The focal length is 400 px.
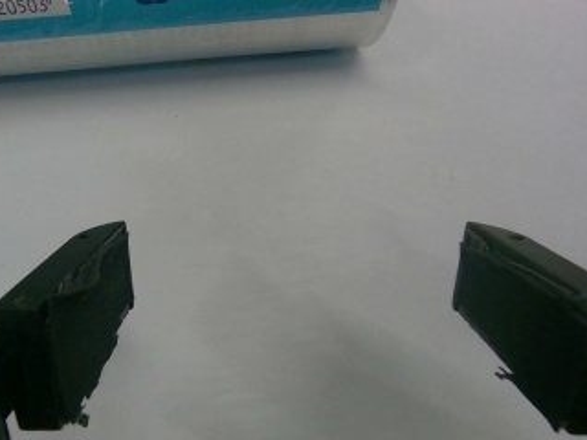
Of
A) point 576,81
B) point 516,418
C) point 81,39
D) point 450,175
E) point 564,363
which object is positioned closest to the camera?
point 564,363

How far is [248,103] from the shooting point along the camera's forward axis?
17.3cm

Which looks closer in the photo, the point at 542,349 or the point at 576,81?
the point at 542,349

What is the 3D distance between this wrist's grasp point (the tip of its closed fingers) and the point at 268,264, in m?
0.028

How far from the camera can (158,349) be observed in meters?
0.119

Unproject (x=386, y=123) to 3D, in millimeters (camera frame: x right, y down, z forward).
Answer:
(40, -42, 180)

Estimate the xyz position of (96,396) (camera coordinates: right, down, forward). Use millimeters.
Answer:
(-57, 51, 110)

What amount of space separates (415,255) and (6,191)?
0.151 metres

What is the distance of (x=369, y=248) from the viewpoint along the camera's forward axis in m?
0.148

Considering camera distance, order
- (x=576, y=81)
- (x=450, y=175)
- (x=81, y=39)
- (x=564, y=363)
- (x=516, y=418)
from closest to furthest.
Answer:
(x=564, y=363) → (x=516, y=418) → (x=81, y=39) → (x=450, y=175) → (x=576, y=81)

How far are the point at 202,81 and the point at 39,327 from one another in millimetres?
141

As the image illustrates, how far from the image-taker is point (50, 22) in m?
0.141

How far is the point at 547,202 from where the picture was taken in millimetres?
173

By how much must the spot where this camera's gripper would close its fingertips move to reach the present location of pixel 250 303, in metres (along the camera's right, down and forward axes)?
(-0.013, 0.021, 0.018)

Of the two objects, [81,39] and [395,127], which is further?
[395,127]

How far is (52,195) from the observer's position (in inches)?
5.40

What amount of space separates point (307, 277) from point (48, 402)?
90 mm

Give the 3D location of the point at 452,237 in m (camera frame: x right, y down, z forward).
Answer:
(0.060, 0.007, 0.157)

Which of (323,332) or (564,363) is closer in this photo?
(564,363)

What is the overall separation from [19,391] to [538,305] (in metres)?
0.089

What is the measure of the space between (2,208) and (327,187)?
0.391 ft

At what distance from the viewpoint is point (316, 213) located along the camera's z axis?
0.152 m

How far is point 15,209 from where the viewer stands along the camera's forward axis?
0.434ft

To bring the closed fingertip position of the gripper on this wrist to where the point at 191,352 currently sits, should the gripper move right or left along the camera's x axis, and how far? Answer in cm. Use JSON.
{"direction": "left", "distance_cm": 3.0}

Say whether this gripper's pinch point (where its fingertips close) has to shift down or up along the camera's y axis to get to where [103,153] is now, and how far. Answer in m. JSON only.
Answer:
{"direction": "up", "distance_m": 0.033}

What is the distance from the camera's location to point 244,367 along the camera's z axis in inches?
4.76

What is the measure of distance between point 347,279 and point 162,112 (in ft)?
0.332
